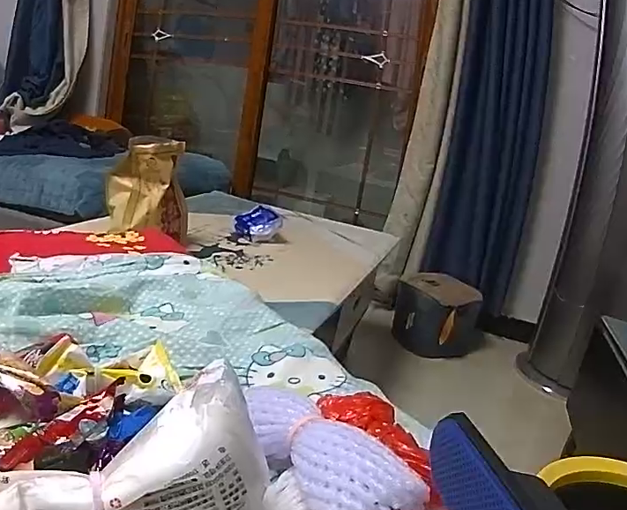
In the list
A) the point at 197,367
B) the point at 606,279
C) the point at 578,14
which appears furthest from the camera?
the point at 578,14

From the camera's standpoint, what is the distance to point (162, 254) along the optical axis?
0.647 m

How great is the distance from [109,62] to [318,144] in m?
1.214

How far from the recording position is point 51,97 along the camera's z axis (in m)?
2.410

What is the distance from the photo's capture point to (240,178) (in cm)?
266.0

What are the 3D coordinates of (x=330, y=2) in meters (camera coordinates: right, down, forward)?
(0.122, -1.229, 2.455)

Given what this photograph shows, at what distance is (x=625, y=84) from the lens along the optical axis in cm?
159.7

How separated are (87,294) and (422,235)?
1861mm

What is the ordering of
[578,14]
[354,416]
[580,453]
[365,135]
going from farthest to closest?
[365,135]
[578,14]
[580,453]
[354,416]

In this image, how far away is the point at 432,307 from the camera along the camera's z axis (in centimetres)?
190.6

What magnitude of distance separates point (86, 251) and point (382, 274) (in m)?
1.723

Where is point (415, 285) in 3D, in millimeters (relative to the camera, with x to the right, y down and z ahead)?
(383, 110, 1996)

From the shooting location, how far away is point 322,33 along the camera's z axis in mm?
2501

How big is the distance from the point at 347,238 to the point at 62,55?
1838mm

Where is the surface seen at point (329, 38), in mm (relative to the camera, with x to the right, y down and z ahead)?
(106, -1049, 2499)

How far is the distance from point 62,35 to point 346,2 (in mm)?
1443

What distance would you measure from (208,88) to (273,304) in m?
1.965

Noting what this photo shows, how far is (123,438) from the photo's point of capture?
0.950ft

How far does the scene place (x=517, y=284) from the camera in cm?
223.1

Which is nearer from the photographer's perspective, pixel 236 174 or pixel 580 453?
pixel 580 453

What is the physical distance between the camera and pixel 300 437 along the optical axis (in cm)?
28.0

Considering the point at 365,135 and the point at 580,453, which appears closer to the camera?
the point at 580,453

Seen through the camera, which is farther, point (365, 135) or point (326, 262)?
point (365, 135)
